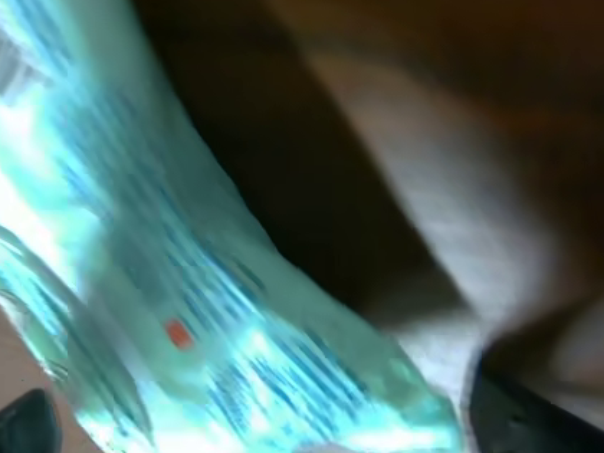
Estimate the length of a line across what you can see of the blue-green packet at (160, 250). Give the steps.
Physical size ≈ 5.2 cm
Edges: (32, 352), (236, 191)
Apparent size = √((236 − 32)² + (352 − 191)²) = 260 px
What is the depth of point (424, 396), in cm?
7.9
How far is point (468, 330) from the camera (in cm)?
9.1
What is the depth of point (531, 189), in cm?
7.5
